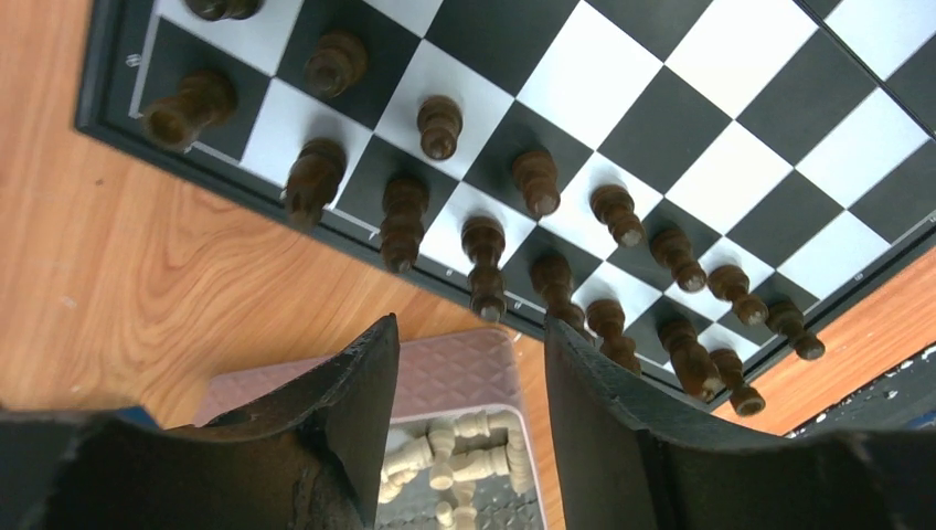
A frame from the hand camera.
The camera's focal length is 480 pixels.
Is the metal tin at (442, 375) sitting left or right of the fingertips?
left
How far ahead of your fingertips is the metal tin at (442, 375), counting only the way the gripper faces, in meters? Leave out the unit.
0.023
